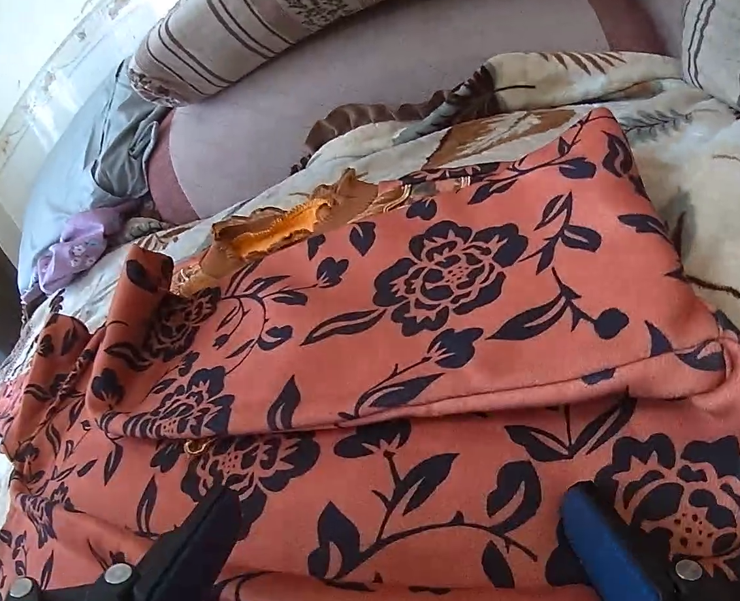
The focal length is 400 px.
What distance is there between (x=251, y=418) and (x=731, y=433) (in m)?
0.18

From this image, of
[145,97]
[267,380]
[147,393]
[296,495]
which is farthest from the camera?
[145,97]

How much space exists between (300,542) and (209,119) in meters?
0.57

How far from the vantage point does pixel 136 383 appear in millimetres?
234

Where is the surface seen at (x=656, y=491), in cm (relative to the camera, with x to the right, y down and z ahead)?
(7.8, 4.9, 7.9)

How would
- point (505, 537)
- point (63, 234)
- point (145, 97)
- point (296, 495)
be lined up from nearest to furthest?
point (505, 537) < point (296, 495) < point (145, 97) < point (63, 234)

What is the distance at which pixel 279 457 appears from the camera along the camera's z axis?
146mm

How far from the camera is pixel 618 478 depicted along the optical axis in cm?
8.8

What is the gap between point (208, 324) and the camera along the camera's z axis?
247mm

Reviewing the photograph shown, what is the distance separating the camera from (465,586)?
8.5cm

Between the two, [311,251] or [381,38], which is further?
[381,38]

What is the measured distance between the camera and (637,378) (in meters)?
0.10

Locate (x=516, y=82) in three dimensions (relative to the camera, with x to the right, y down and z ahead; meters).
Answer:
(0.145, -0.234, 0.356)

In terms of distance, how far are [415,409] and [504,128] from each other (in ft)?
1.07

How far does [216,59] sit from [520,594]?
57.2cm

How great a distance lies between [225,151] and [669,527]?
23.49 inches

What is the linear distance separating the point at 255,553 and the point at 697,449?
5.88 inches

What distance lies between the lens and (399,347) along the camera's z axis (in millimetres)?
159

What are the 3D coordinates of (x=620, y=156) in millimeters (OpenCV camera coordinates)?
(123, -79, 165)

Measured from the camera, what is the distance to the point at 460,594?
7.7 cm

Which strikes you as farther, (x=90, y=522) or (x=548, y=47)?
(x=548, y=47)

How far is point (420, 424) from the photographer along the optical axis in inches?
5.21
